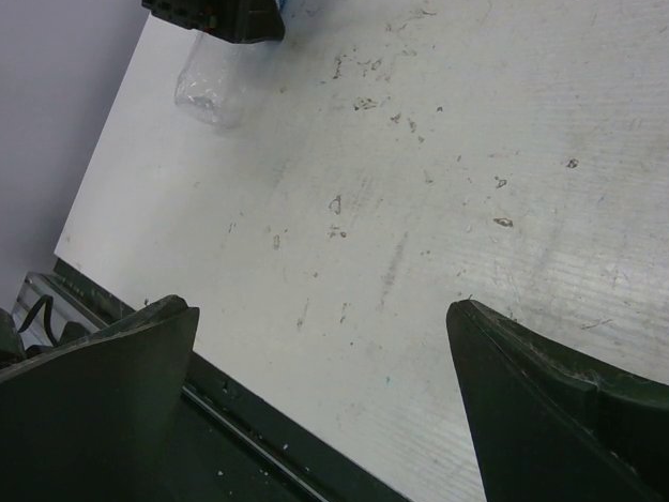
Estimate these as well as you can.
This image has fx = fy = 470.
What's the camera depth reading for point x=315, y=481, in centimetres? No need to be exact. approx. 28 centimetres
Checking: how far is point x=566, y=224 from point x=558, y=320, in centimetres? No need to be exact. approx. 5 centimetres
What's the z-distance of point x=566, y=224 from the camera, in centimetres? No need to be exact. approx. 23 centimetres
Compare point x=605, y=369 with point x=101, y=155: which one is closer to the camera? point x=605, y=369
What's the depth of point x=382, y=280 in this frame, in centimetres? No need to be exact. approx. 29 centimetres
